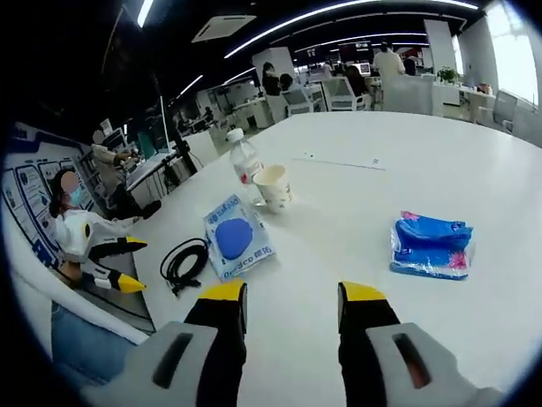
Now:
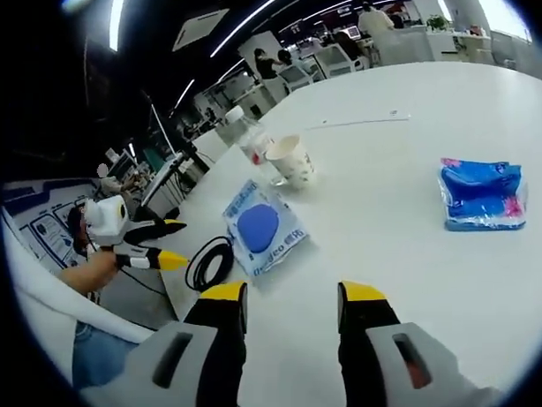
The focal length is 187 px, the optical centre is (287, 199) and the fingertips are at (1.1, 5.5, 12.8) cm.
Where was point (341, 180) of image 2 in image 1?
[312, 213]
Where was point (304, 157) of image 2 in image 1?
[286, 187]
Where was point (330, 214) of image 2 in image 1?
[296, 239]
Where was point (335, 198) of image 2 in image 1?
[304, 227]
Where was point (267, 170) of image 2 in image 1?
[251, 190]
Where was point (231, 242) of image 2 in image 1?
[207, 245]
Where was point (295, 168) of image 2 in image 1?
[275, 194]
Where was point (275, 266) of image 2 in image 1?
[242, 273]
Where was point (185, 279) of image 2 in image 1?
[160, 269]
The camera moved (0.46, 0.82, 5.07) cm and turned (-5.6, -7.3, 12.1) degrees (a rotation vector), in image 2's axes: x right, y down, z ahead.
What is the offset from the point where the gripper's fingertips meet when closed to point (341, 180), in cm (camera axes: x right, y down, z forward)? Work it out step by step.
Match in image 1: (312, 213)
Lens distortion: small
Corrected for the turn = (312, 213) rotated by (5.6, 7.3, -12.1) degrees = (337, 187)
Disparity in y = 187 - 180 = 7 px, too small to triangulate
Depth: about 29.8 cm
Right of the camera: about 8.8 cm
Down from the camera: about -3.2 cm
From the fingertips = (right, down, depth) - fingertips = (8.8, -3.2, 29.8) - (1.1, 5.5, 12.8) = (7.7, -8.7, 17.0) cm
Between the fingers? no
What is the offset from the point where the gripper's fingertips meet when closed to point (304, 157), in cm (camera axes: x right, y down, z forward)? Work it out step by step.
Match in image 1: (286, 187)
Lens distortion: small
Corrected for the turn = (286, 187) rotated by (5.6, 7.3, -12.1) degrees = (305, 166)
Disparity in y = 166 - 157 = 9 px, too small to triangulate
Depth: about 30.1 cm
Right of the camera: about 2.8 cm
Down from the camera: about -7.0 cm
From the fingertips = (right, down, depth) - fingertips = (2.8, -7.0, 30.1) - (1.1, 5.5, 12.8) = (1.7, -12.5, 17.3) cm
Between the fingers? no
